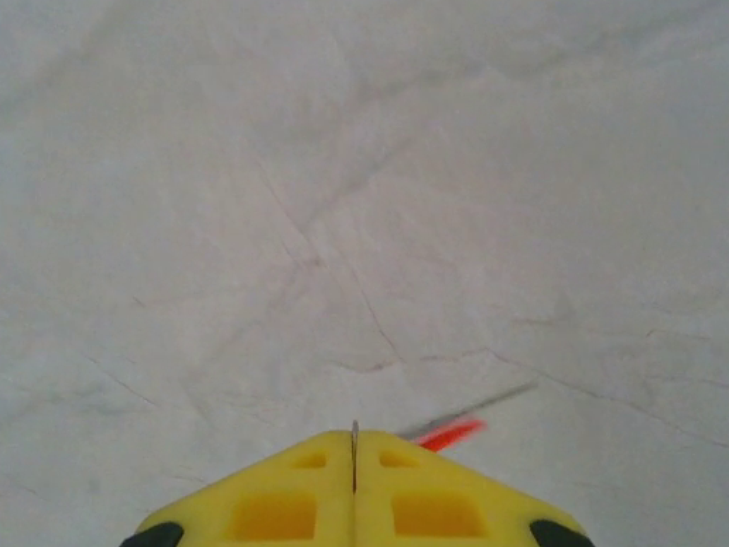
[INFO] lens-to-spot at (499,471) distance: 8.8 inches.
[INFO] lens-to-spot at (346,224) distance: 9.9 inches.
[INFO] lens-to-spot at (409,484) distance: 2.9 inches.
